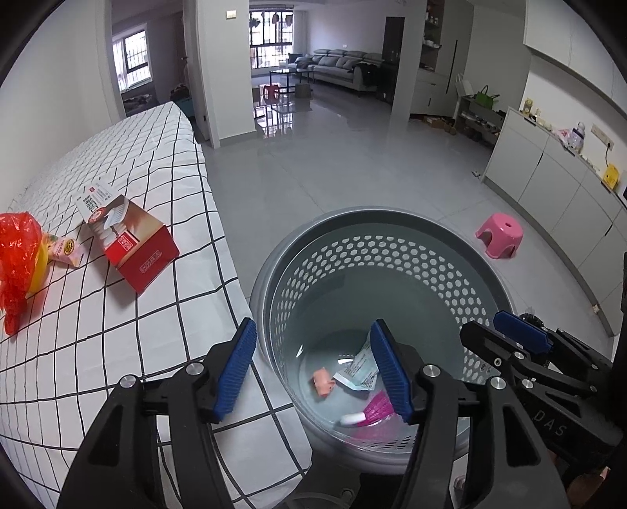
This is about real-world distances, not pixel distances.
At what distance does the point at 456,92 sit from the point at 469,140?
89.4 centimetres

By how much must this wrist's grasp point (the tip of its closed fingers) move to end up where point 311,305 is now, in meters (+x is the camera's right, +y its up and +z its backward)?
(-0.002, -0.024, -0.192)

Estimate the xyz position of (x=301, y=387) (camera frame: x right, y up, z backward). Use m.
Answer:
(-0.020, -0.213, -0.368)

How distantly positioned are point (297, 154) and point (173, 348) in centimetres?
194.5

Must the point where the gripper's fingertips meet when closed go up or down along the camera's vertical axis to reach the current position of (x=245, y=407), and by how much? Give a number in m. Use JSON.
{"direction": "down", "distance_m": 0.048}

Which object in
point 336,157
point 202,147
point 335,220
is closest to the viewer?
point 335,220

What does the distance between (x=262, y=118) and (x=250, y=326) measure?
3.061 meters

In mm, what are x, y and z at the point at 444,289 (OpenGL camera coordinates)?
(174, -36, -286)

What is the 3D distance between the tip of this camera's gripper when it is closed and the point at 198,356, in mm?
77

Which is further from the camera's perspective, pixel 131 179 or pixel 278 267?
pixel 131 179

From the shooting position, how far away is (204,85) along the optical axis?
1.471 metres

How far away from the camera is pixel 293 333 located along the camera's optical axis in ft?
0.988

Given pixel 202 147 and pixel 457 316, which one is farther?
pixel 202 147

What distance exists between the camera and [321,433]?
0.122 m

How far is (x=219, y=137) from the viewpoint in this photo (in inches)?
76.50

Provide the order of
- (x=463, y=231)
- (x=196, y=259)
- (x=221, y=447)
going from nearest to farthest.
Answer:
1. (x=221, y=447)
2. (x=196, y=259)
3. (x=463, y=231)

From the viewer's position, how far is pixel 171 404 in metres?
0.054

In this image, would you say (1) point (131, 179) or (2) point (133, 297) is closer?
(2) point (133, 297)

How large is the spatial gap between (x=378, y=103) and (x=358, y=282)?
4.174 m

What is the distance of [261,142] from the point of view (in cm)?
200.8

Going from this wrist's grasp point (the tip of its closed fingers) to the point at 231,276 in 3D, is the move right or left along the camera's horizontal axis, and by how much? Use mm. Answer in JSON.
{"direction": "left", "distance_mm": 60}

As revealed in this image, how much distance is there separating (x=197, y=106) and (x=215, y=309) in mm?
2803

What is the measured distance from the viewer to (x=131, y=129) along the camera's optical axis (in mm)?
483

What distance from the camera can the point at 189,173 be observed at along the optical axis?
0.901 ft

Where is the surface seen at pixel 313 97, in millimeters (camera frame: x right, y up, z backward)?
(-1, 2719, -3306)

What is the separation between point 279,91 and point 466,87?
3185 mm

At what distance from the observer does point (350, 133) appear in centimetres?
222.9
